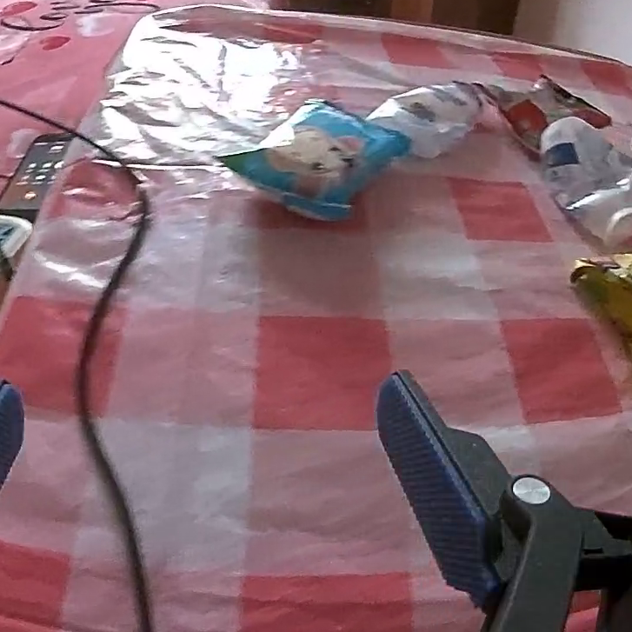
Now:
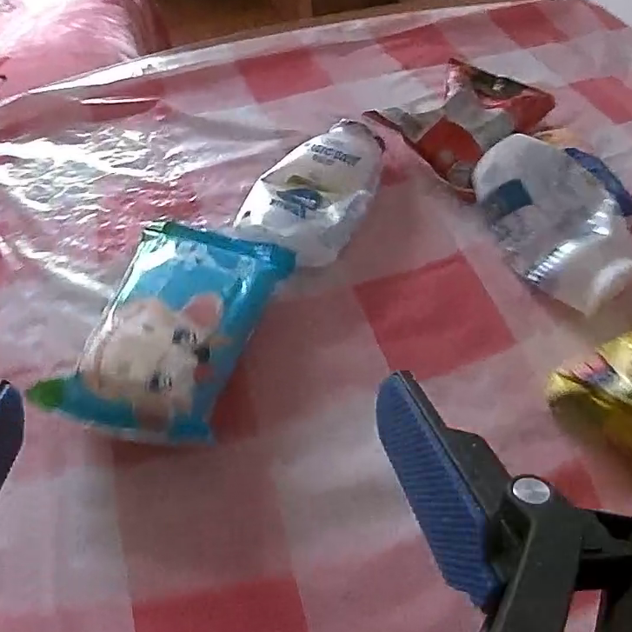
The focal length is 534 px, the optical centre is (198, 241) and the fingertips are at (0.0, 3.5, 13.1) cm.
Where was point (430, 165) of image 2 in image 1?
[512, 127]
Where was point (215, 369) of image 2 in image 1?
[354, 177]
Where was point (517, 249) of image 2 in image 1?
[563, 189]
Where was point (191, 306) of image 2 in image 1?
[343, 138]
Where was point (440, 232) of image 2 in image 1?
[511, 169]
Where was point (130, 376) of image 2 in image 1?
[299, 159]
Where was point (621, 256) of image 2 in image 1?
out of view
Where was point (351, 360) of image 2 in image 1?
[440, 213]
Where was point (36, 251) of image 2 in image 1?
[211, 101]
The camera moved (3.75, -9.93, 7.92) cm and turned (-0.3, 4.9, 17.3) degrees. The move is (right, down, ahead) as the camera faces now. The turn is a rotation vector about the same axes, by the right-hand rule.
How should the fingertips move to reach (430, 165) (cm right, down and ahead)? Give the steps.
In image 1: (512, 127)
Lens distortion: too large to triangulate
Depth by eye ≈ 25.6 cm
Right of the camera ≈ 12.0 cm
Down from the camera ≈ -4.0 cm
From the fingertips = (right, down, depth) - fingertips = (12.0, -4.0, 25.6) - (0.0, 3.5, 13.1) = (12.0, -7.5, 12.5) cm
Between the fingers? no
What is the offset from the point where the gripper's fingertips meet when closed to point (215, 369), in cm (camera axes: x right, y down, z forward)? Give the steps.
In image 1: (354, 177)
Lens distortion: small
Corrected for the turn = (354, 177) rotated by (0.3, -4.9, -17.3) degrees = (281, 139)
Shift in y = 139 - 369 = -230 px
Pixels from centre = 139 - 241 = -102 px
Depth = (focal length * move down - pixels from centre * move ahead) / shift = (534 * (-9.93) - (-102) * 7.92) / (-230) = (-5302.62 - (-807.84)) / (-230) = -4494.78 / (-230) = 19.5 cm
Right of the camera = (x - centre x) * depth / focal length = (215 - 198) * 19.5 / 534 = 0.6 cm
Down from the camera = (y - centre y) * depth / focal length = (369 - 241) * 19.5 / 534 = 4.7 cm
From the fingertips = (right, down, depth) - fingertips = (0.6, 4.7, 19.5) - (0.0, 3.5, 13.1) = (0.6, 1.2, 6.4) cm
Between the fingers? no
